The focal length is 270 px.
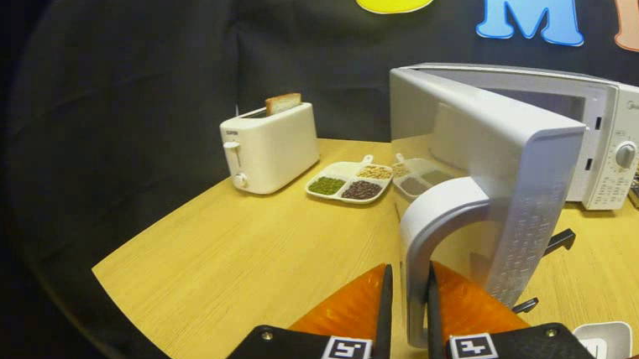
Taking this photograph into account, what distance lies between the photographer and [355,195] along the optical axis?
483 mm

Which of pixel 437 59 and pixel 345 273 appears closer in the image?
pixel 345 273

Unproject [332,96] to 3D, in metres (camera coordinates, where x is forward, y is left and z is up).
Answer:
(0.851, -0.030, 0.305)

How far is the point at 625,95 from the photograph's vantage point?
0.545ft

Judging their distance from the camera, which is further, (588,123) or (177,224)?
(177,224)

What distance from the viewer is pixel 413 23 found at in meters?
0.653

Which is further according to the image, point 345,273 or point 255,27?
point 255,27

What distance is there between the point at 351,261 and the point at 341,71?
686 mm

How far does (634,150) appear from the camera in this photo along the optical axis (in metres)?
0.185

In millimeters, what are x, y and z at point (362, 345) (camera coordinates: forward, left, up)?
(72, -8, -60)

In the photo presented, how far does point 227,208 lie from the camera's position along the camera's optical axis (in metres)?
0.538

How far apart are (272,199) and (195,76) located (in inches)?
23.21

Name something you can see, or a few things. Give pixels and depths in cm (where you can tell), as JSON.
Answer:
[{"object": "curved door handle", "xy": [427, 240], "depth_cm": 10.4}, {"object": "white boxy microwave", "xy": [611, 138], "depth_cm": 20.7}, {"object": "table", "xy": [241, 257], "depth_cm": 39.1}, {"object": "small white square dish", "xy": [607, 340]}, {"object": "microwave door", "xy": [493, 181]}, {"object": "white toaster", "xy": [270, 146], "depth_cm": 51.4}]

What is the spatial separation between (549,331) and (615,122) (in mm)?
373

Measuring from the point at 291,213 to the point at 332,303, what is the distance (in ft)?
1.253

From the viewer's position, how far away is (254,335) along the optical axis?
3.13 inches

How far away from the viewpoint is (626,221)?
220mm

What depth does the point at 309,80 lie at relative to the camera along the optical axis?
0.859 m
